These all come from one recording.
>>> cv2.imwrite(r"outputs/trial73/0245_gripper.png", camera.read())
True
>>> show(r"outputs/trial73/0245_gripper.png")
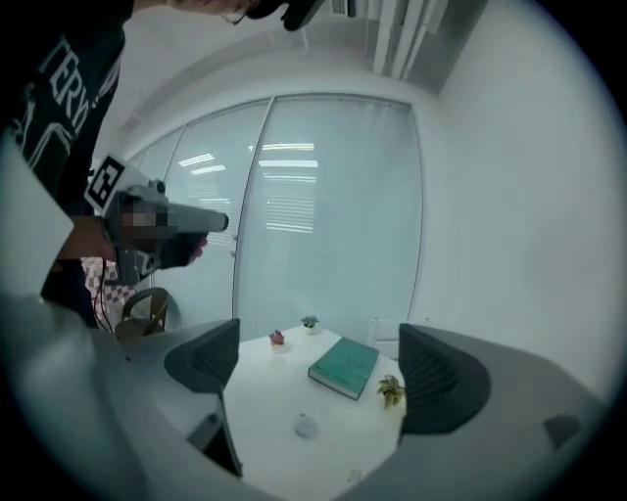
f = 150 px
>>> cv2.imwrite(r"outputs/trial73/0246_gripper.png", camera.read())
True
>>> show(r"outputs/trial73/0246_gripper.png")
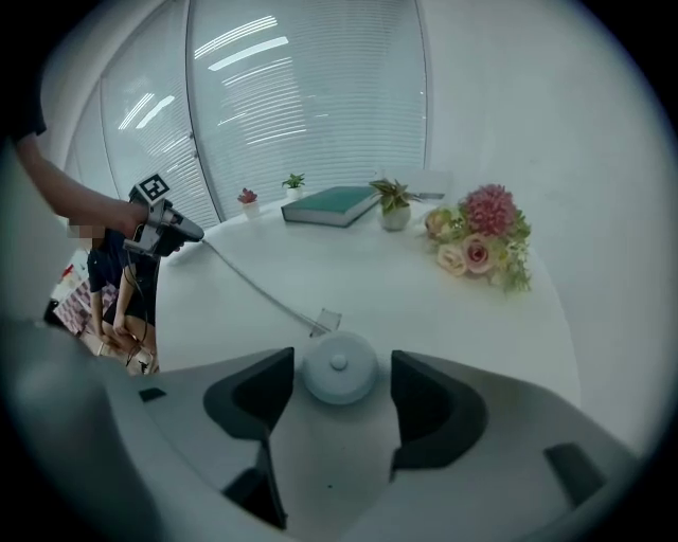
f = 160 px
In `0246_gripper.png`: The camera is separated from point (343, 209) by 11.8 inches.
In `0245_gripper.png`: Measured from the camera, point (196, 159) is 36.8 inches away.
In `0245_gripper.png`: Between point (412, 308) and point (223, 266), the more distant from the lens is point (223, 266).
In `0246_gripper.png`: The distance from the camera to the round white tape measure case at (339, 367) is 3.2 inches.
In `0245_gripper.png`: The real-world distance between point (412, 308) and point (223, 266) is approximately 45.9 inches.
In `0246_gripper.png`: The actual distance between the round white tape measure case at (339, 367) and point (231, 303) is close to 6.2 inches.
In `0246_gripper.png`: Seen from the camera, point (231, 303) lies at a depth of 6.6 inches.
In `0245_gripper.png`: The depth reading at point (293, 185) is 32.5 inches.
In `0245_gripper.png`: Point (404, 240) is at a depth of 29.3 inches.
